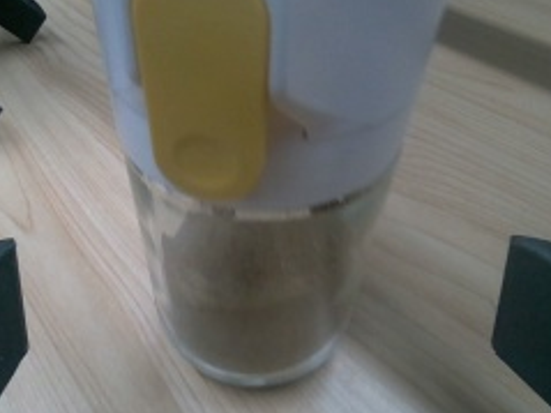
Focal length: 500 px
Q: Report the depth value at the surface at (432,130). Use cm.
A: 22.9
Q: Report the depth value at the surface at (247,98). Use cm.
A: 7.8
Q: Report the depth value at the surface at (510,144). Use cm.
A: 22.4
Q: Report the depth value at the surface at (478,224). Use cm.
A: 19.1
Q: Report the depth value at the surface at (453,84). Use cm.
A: 25.4
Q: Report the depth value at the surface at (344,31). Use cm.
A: 7.5
